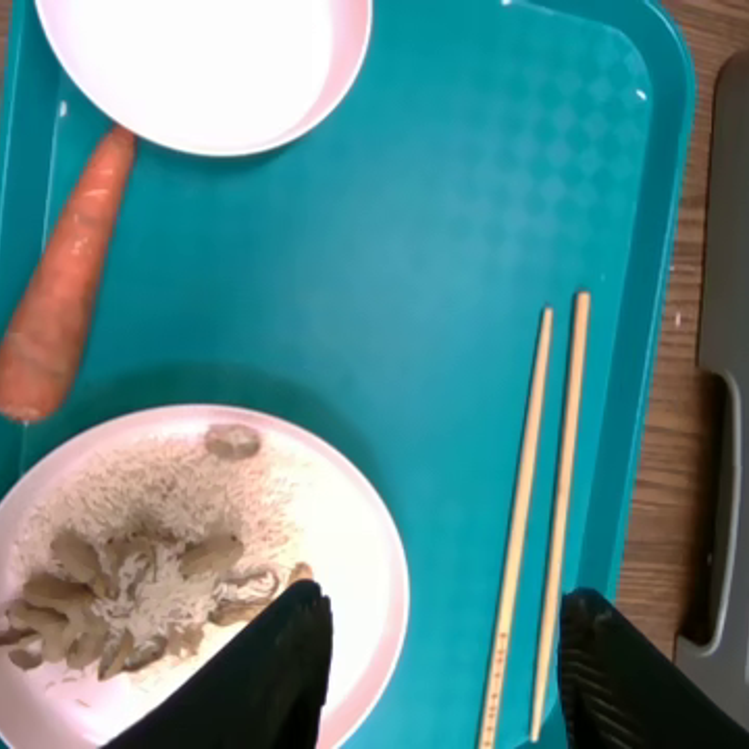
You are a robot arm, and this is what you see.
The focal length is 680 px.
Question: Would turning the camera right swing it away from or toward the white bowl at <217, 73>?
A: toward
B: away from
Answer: B

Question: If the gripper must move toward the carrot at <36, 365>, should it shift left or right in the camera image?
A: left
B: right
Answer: A

